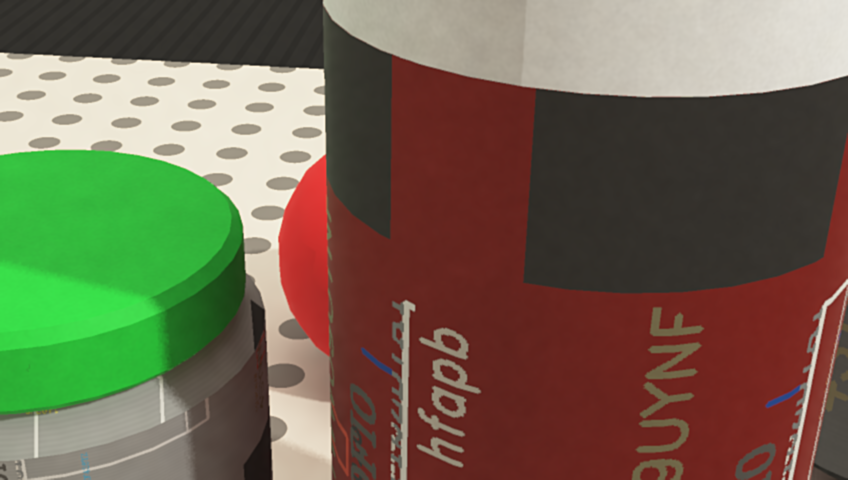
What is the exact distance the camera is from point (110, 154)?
0.799 ft

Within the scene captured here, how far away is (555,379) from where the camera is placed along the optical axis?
0.559 feet

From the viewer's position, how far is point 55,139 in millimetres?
532

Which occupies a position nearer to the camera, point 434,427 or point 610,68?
point 610,68

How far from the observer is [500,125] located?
0.156 meters

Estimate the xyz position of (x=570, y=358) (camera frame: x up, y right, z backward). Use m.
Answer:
(-0.016, 0.020, -0.168)

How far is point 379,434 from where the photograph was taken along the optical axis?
0.193 meters

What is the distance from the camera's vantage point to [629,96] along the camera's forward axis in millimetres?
150

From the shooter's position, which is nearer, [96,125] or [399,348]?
[399,348]

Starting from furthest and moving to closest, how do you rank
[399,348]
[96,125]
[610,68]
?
1. [96,125]
2. [399,348]
3. [610,68]

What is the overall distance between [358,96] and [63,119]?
41.3 centimetres

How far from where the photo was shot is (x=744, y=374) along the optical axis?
6.85 inches

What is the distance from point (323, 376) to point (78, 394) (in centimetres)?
18.4

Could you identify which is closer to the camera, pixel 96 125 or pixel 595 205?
pixel 595 205

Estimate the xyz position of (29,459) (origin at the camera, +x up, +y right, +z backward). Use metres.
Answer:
(-0.034, -0.061, -0.188)

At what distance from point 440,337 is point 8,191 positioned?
3.87 inches

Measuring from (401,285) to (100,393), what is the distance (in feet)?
0.173

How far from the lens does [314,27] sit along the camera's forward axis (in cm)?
291.6

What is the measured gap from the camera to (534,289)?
0.165 m

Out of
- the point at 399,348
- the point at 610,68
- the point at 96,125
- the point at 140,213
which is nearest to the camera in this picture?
the point at 610,68

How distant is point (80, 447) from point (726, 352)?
0.100 metres

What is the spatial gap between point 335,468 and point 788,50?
111 millimetres

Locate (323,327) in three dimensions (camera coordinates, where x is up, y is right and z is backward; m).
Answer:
(-0.025, -0.028, -0.341)
